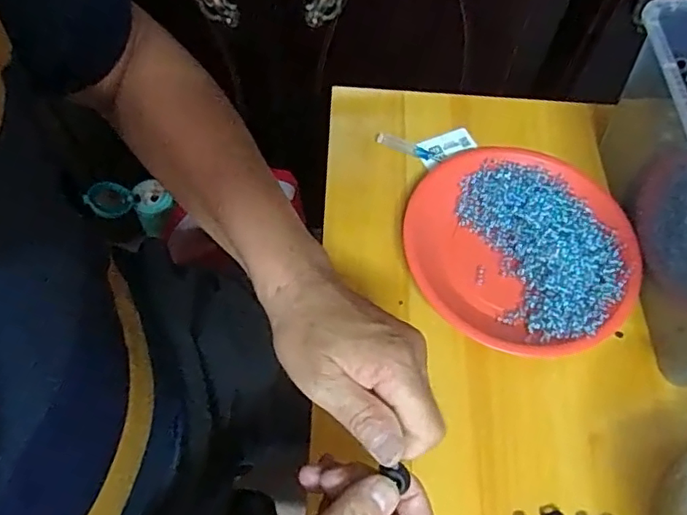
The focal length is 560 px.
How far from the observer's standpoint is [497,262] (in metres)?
0.488

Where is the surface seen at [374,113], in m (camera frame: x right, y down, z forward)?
(0.039, -0.182, 0.714)

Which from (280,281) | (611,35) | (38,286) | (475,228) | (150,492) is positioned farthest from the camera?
(611,35)

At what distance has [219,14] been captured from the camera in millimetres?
611

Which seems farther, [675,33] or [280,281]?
[675,33]

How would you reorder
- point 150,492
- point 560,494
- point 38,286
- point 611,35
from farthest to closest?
point 611,35 > point 150,492 > point 560,494 > point 38,286

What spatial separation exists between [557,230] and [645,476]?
19.8 centimetres

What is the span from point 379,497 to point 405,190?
0.997 ft

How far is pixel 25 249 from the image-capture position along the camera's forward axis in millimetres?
275

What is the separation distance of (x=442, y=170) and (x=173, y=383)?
0.991 ft

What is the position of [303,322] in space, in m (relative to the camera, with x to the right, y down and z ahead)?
(-0.023, 0.037, 0.323)

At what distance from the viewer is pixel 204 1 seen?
595 millimetres

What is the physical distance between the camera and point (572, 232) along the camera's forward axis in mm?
478

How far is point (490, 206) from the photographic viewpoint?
19.68 inches

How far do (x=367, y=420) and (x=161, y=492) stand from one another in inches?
9.26

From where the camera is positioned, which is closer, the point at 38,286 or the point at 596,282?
the point at 38,286

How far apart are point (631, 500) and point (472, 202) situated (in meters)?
0.262

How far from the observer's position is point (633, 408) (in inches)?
17.28

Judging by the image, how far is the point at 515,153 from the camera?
52.3 cm

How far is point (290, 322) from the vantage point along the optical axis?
329 millimetres

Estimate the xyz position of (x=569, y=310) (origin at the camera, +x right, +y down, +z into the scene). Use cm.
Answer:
(18.0, 4.2, 45.1)

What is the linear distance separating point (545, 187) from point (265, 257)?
281 mm
